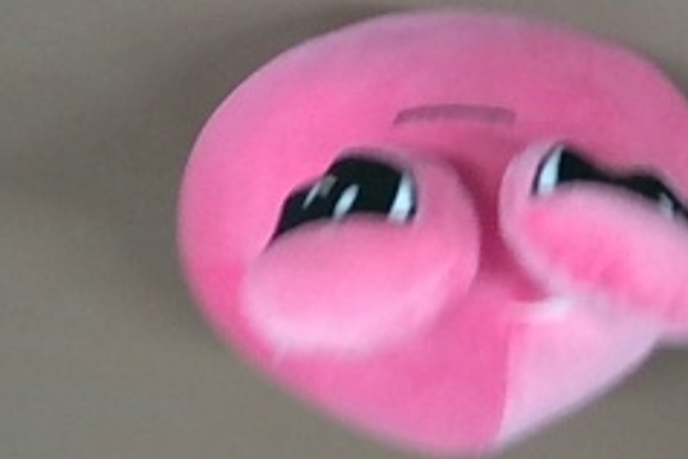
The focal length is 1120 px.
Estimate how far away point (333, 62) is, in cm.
35.2
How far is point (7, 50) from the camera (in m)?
0.445
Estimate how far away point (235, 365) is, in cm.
48.1
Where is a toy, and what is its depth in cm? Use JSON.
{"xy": [449, 226], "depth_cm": 26.7}
